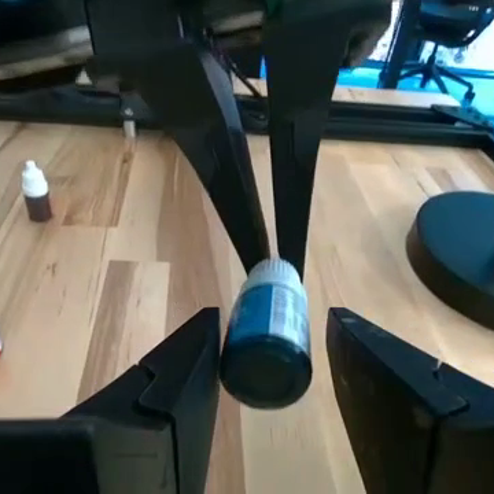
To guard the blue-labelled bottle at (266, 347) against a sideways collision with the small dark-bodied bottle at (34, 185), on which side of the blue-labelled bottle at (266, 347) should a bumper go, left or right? left
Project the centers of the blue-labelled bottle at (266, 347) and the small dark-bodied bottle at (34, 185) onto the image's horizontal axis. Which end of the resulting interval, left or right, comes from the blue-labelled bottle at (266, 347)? right
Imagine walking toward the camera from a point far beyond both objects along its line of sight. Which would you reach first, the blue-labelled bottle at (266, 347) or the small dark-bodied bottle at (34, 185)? the small dark-bodied bottle
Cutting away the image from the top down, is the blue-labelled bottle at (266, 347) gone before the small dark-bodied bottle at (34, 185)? no
